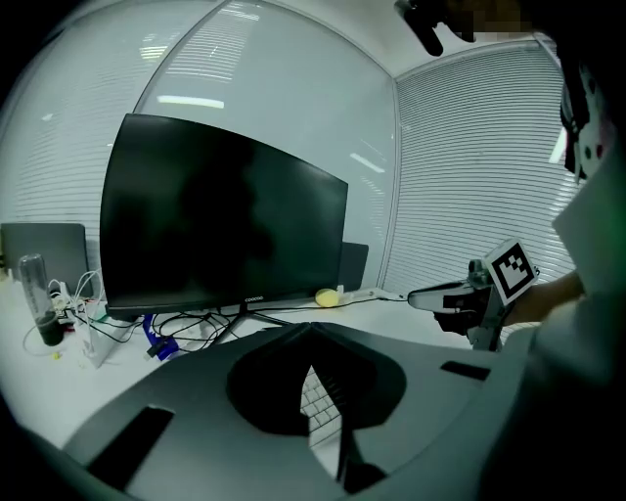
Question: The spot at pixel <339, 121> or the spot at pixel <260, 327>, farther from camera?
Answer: the spot at pixel <339, 121>

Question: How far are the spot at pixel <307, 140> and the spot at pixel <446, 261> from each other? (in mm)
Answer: roughly 836 millimeters

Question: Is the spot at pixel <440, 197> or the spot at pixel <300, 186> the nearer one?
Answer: the spot at pixel <300, 186>

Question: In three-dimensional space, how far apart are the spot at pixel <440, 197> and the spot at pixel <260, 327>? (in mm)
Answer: roughly 942 millimeters

